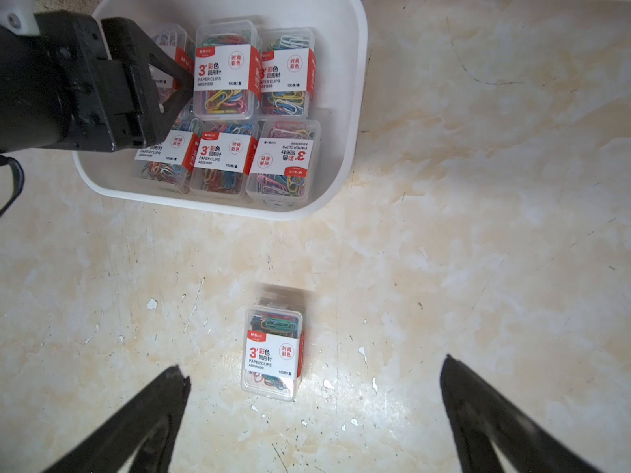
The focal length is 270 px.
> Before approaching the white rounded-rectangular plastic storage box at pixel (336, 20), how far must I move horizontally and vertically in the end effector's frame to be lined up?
Right 15 mm; up 132 mm
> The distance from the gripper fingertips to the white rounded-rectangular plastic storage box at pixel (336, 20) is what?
Approximately 234 mm
